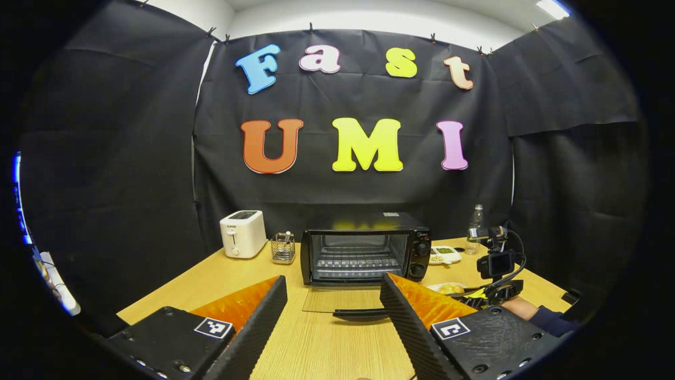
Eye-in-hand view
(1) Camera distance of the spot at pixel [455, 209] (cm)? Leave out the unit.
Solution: 91.5
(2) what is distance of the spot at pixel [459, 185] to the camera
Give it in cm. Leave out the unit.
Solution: 91.0
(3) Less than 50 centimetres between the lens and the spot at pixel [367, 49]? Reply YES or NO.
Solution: NO
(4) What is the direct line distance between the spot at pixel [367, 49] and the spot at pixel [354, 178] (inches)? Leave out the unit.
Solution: 31.3
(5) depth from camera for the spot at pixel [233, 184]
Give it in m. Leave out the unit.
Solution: 0.902
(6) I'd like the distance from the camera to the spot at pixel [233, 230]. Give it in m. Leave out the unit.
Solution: 0.614
